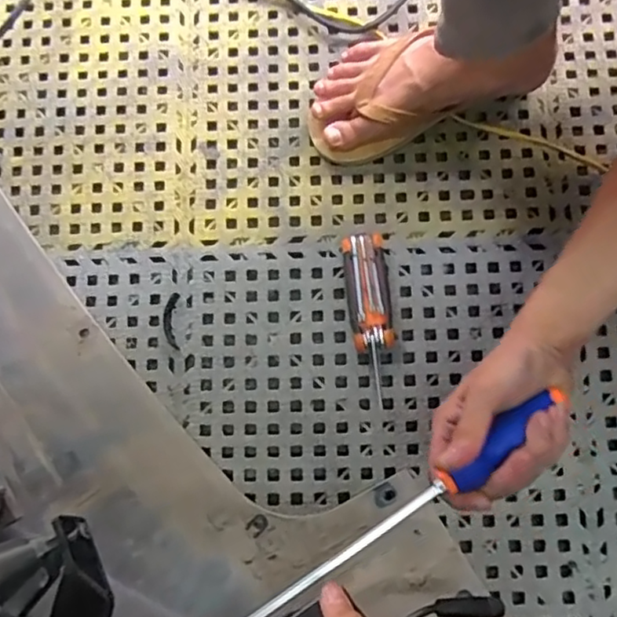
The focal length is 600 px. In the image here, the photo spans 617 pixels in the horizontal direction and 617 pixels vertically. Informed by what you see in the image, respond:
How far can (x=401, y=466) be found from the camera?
1.869 ft

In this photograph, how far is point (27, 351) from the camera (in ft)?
2.020

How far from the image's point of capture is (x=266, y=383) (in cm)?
59.9

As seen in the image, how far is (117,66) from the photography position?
0.677 m

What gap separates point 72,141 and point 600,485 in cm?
64.3

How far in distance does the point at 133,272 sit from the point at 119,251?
0.029 metres

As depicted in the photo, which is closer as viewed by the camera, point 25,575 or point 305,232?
point 25,575

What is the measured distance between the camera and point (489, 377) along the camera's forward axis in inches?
16.63

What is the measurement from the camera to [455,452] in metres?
0.405

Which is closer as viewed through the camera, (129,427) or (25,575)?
(25,575)

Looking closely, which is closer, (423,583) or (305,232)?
(423,583)

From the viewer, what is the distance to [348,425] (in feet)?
1.916

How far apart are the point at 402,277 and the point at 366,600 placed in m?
0.306

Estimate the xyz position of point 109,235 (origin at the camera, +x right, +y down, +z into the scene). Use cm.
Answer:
(-20.9, -7.7, 64.1)

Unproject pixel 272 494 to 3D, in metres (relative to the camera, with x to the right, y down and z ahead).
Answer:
(-0.034, 0.177, 0.574)

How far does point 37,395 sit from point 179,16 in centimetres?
44.1

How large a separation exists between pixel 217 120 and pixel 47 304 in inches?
10.30

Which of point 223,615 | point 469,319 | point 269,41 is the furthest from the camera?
point 269,41

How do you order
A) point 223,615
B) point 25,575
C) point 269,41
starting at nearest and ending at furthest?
point 25,575 < point 223,615 < point 269,41

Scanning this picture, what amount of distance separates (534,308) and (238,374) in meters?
0.296

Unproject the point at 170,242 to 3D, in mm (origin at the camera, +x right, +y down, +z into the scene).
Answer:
(-144, -70, 635)

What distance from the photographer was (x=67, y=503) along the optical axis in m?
0.582

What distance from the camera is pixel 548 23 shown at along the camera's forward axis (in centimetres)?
50.4
